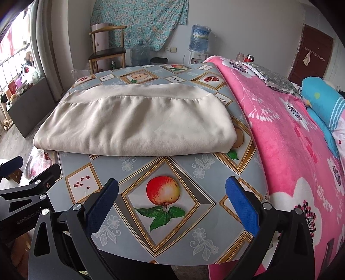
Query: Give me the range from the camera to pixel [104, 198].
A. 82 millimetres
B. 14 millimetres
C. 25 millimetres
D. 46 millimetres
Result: A.
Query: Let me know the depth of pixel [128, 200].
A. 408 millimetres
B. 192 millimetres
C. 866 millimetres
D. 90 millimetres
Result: B.
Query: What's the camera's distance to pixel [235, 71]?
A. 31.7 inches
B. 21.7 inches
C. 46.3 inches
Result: B.
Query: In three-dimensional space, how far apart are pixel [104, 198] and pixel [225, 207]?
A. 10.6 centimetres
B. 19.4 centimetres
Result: B.
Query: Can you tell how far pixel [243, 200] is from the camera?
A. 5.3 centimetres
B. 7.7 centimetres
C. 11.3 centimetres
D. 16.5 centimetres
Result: B.
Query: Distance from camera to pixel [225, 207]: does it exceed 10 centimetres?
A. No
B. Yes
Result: B.
